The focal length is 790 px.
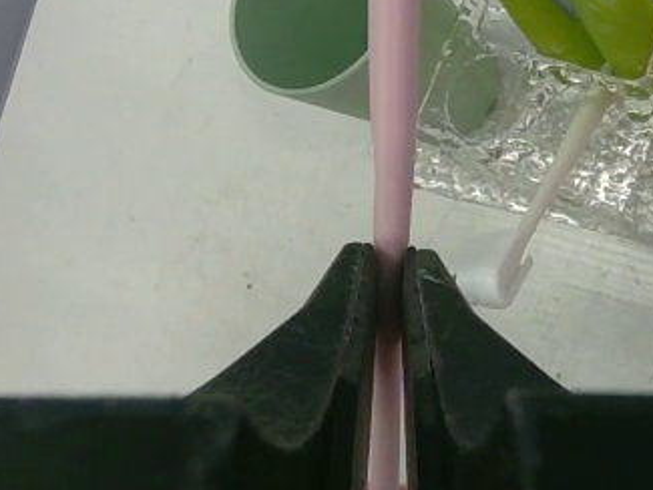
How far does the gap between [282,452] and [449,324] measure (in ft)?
0.200

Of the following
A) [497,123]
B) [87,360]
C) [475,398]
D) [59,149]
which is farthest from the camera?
[59,149]

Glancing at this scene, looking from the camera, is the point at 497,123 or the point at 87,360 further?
the point at 87,360

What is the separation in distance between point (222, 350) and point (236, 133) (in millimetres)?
136

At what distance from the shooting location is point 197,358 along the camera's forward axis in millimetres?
509

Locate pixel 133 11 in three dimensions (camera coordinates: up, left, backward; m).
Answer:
(0.174, 0.142, -0.587)

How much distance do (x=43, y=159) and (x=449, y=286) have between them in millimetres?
561

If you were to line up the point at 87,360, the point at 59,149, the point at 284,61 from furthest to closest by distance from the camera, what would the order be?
the point at 59,149, the point at 87,360, the point at 284,61

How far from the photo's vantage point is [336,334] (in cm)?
10.0

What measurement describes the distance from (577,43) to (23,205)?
0.466 metres

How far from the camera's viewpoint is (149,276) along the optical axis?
0.542m

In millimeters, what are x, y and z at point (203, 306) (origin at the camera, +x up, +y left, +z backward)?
(-37, 75, -511)

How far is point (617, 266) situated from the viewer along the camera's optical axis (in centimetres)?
36.4

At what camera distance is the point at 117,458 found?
0.110 feet

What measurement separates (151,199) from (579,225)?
298mm

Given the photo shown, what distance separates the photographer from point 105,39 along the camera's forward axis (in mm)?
602

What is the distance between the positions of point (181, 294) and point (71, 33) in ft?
0.810

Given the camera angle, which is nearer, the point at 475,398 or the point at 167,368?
the point at 475,398

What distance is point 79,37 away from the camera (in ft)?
2.036

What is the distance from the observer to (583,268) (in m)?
0.374

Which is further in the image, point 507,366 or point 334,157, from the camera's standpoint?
point 334,157

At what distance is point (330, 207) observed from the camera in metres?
0.464

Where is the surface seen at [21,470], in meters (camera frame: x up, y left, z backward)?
(-0.009, 0.012, -0.034)
